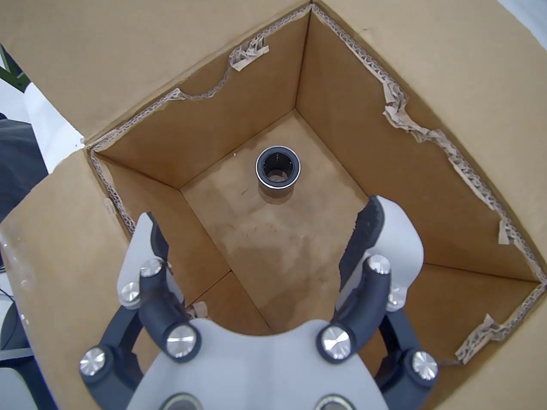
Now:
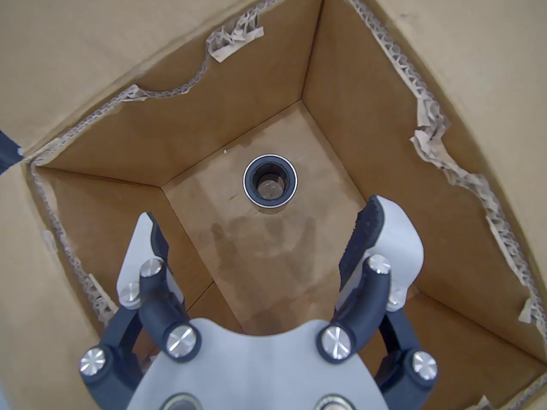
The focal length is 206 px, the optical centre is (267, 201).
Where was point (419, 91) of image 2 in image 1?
[383, 78]
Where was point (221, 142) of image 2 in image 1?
[231, 146]
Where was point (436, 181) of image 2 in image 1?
[407, 143]
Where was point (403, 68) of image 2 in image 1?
[370, 64]
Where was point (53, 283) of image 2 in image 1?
[111, 242]
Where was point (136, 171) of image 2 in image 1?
[164, 168]
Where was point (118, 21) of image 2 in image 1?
[168, 42]
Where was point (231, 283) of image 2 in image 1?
[247, 270]
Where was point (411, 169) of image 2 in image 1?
[389, 141]
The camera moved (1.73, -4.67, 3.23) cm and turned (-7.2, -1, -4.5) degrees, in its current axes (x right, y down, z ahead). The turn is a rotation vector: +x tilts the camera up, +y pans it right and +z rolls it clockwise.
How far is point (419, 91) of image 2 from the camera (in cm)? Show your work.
Match in image 1: (383, 78)
Lens distortion: too large to triangulate
Estimated depth ≈ 10.9 cm
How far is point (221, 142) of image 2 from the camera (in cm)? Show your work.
Match in image 1: (231, 146)
Lens distortion: small
Without the rotation = (231, 146) rotated by (7.2, 1, 4.5) degrees = (239, 115)
Parallax in y = 115 - 142 = -27 px
Pixels from centre = 115 - 201 = -86 px
Depth = (focal length × move down - pixels from centre × move ahead) / parallax = (206 × (-4.67) - (-86) × 3.23) / (-27) = (-962.02 - (-277.78)) / (-27) = -684.24 / (-27) = 25.3 cm
